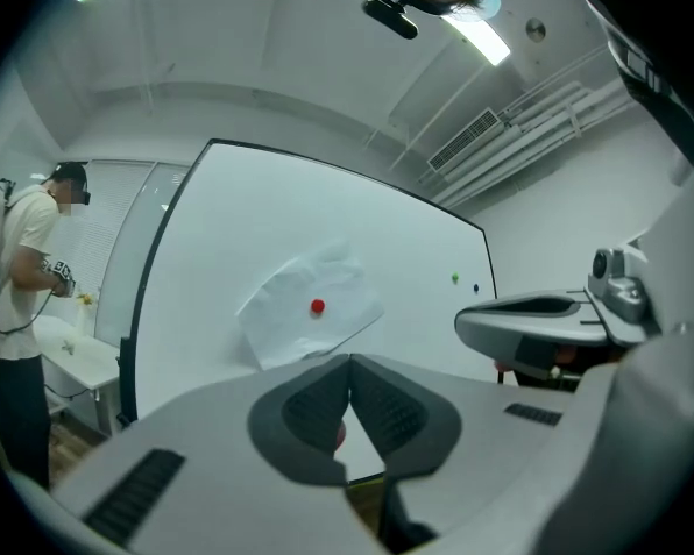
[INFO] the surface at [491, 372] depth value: 55.2 centimetres
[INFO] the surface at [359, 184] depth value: 51.0 centimetres
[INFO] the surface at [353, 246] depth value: 44.4 centimetres
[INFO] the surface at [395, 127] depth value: 158.3 centimetres
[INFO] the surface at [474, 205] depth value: 190.4 centimetres
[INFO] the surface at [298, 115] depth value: 157.9 centimetres
